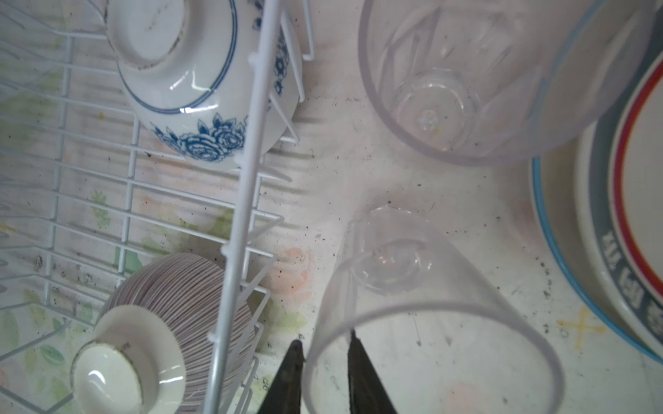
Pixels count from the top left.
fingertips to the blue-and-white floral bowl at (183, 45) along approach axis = 2.7 inches
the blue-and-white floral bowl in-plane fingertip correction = Left by 2.5 inches and up by 4.2 inches
